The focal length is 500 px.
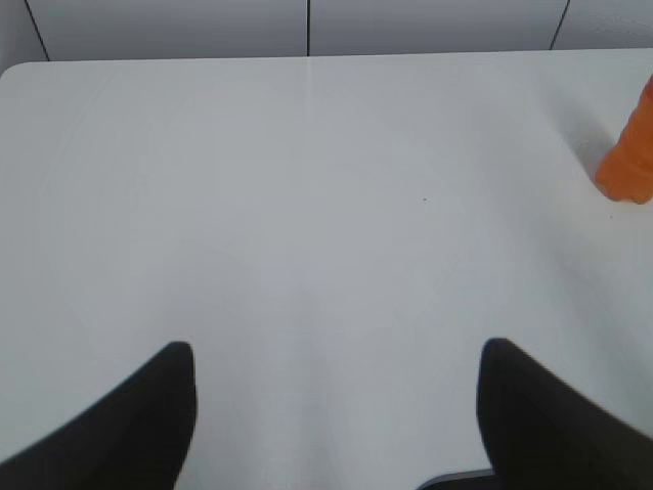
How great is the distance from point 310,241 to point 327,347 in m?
0.102

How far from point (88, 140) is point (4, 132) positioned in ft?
0.274

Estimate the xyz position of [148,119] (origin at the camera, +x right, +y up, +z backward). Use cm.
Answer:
(-18.7, 13.3, -53.1)

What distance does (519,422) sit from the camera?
9.7 centimetres

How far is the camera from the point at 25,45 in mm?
606

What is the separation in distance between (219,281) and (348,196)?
0.483 feet

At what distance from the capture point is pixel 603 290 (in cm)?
41.1

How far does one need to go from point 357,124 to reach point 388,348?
274mm

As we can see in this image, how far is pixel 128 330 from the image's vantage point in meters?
0.366

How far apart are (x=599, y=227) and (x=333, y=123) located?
28.1 centimetres

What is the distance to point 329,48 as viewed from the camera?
696 mm

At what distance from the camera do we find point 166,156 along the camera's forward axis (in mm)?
494

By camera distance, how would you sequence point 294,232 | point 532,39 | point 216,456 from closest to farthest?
point 216,456 → point 294,232 → point 532,39

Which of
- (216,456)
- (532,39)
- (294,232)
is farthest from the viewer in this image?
(532,39)

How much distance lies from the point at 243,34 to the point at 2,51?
281 millimetres

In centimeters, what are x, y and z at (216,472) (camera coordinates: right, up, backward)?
(-6.5, -13.5, -30.6)

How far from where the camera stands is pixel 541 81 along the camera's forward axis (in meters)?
0.623

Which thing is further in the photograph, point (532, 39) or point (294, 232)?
point (532, 39)

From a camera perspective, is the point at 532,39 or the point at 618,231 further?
the point at 532,39

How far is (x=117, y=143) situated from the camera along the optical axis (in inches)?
19.73

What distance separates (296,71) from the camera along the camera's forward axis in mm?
615

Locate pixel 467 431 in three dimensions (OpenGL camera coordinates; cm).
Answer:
(9.1, -12.0, -33.0)

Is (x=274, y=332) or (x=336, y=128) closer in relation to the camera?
(x=274, y=332)
